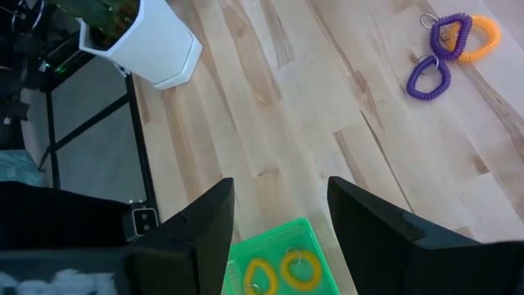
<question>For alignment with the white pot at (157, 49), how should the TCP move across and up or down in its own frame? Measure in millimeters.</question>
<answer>168 millimeters left, 52 millimeters up.</answer>
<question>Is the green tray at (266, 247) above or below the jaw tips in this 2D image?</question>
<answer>Below.</answer>
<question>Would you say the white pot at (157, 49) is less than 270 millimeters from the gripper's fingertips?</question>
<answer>No.</answer>
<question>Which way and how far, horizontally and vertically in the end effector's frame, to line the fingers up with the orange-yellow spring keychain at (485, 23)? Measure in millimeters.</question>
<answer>248 millimeters right, 81 millimeters up.</answer>
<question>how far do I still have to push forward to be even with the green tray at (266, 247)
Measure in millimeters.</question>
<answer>196 millimeters.</answer>
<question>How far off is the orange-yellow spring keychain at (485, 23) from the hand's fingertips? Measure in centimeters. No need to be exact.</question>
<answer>35 centimeters.</answer>
